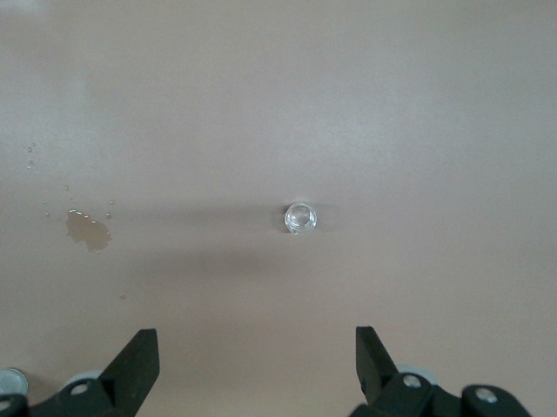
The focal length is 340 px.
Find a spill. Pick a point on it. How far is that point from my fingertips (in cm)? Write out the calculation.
Where the fingertips would meet: at (258, 332), depth ≈ 16.4 cm
Spill: at (83, 229), depth ≈ 61.5 cm
Ahead = object depth - fingertip depth = 61.5 - 16.4 = 45.1 cm
Right of the fingertips ≈ -35.1 cm
Down from the fingertips ≈ -2.3 cm
Total distance = √(ahead² + right² + down²) = √(45.1² + (-35.1)² + (-2.3)²) = 57.2 cm
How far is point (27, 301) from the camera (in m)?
0.636
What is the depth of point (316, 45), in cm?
56.3
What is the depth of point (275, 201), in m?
0.600
